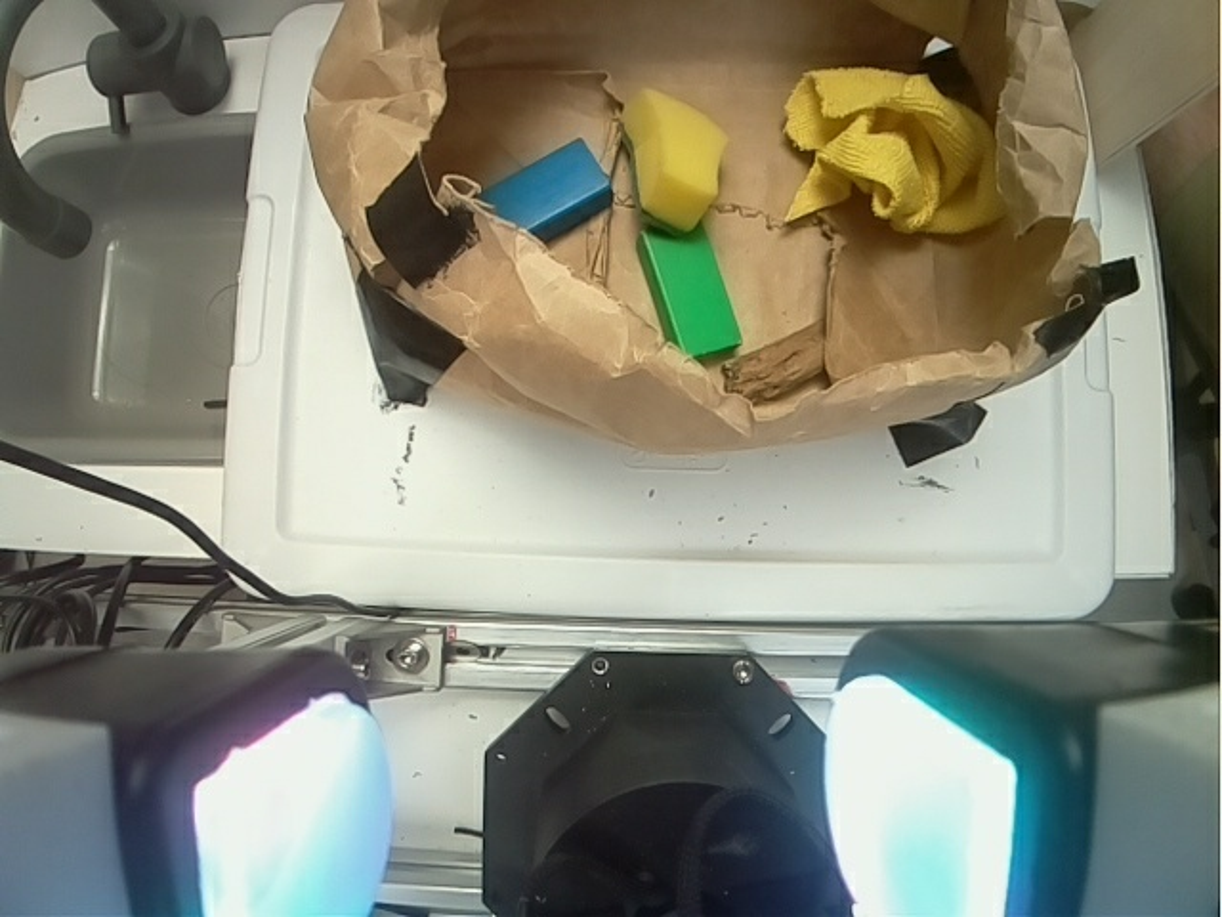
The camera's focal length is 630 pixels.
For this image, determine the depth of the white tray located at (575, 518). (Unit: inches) 10.9 inches.
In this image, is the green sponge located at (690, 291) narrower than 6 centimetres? Yes.
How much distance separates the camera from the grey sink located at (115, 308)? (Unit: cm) 32.6 centimetres.
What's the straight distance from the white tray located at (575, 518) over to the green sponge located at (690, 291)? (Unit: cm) 10.9 centimetres.
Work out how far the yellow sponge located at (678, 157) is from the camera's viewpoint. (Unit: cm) 24.8 centimetres.
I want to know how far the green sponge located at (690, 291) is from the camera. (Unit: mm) 268 millimetres.
